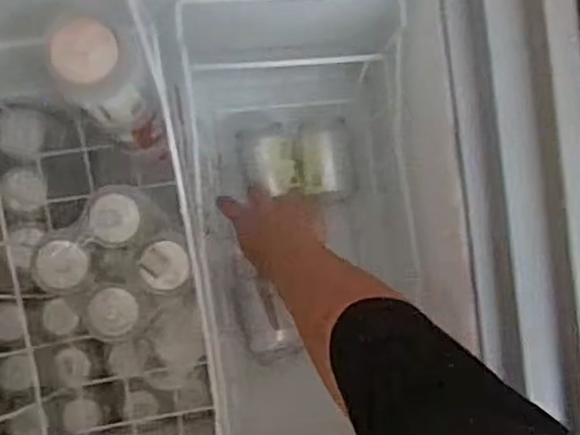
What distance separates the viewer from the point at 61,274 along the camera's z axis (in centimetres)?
68.2

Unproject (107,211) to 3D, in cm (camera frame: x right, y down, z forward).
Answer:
(-17.3, -0.4, 68.6)

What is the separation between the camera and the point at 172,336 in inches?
30.90

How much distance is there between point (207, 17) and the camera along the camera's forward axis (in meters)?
0.685

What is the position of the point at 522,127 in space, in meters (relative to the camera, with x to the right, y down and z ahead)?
(0.155, -0.059, 0.456)

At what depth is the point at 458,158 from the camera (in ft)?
1.652

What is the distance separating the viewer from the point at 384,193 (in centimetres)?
72.5

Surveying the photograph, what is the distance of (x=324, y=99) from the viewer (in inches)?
32.53

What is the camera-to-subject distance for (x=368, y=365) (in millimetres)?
381

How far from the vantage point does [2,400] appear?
0.896 m

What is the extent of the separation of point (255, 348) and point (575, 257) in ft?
1.340

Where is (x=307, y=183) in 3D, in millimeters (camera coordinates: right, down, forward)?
(22, -37, 795)

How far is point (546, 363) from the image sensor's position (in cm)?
45.0
